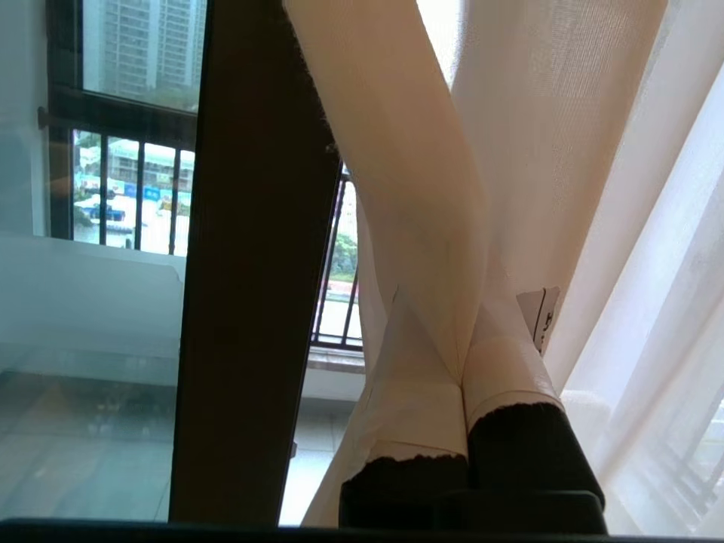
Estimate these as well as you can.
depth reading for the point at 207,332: 39 centimetres.
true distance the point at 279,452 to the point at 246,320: 14 centimetres.
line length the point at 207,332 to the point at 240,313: 3 centimetres.
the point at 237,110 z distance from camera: 33 centimetres.
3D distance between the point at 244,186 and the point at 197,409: 20 centimetres.
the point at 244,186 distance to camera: 35 centimetres.
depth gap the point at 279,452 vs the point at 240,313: 6 centimetres.
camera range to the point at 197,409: 42 centimetres.
